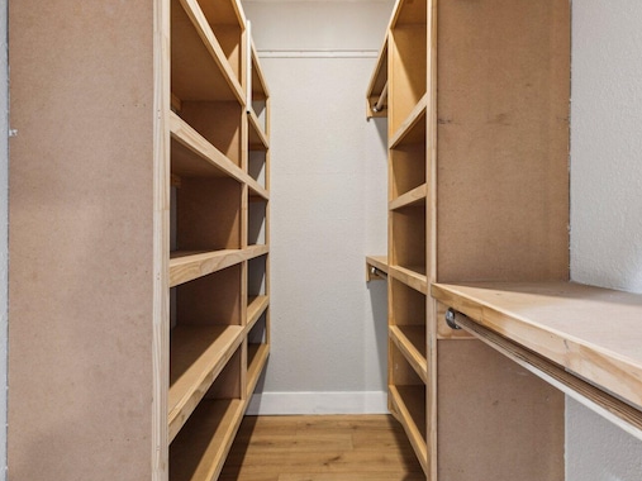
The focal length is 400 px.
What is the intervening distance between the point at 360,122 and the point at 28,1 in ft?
5.58

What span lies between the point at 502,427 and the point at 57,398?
1.03 metres

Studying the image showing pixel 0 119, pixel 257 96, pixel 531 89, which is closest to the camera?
pixel 0 119

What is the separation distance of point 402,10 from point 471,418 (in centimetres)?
146

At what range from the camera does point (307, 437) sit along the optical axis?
1948 mm

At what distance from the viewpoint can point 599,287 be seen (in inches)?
35.8

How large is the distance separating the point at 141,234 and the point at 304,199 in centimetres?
152

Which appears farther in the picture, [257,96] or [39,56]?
[257,96]

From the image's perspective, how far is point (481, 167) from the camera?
1035 mm

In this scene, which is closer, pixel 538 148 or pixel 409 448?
pixel 538 148

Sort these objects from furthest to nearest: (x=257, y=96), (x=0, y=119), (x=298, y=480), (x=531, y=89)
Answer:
(x=257, y=96) → (x=298, y=480) → (x=531, y=89) → (x=0, y=119)

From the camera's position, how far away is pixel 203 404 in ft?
5.10

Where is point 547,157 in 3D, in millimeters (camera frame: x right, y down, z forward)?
(587, -215, 1030)

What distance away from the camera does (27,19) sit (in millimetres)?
756

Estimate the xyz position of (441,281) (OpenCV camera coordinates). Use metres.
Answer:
(0.32, 0.11, 1.05)

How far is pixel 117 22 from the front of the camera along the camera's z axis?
75 cm

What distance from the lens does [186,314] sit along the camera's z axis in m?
1.63

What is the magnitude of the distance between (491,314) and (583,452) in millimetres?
595

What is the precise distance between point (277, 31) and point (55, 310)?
1981mm

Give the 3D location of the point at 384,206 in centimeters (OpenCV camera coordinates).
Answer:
(36, -19, 225)

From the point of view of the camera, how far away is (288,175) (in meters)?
2.24

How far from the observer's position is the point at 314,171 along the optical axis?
2.24 metres

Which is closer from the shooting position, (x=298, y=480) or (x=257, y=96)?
(x=298, y=480)
